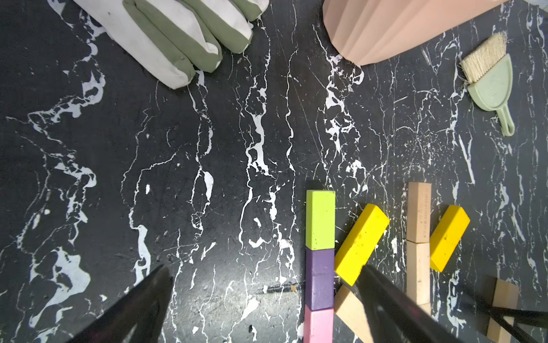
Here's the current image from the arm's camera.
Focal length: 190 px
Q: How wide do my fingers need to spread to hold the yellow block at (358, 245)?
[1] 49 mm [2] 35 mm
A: [2] 35 mm
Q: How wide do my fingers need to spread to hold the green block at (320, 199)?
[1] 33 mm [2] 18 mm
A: [1] 33 mm
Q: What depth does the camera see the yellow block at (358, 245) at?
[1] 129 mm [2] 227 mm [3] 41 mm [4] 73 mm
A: [2] 227 mm
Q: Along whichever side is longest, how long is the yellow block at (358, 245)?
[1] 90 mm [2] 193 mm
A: [1] 90 mm
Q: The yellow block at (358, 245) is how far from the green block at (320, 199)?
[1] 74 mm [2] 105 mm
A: [1] 74 mm
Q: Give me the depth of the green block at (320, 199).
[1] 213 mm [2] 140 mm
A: [1] 213 mm
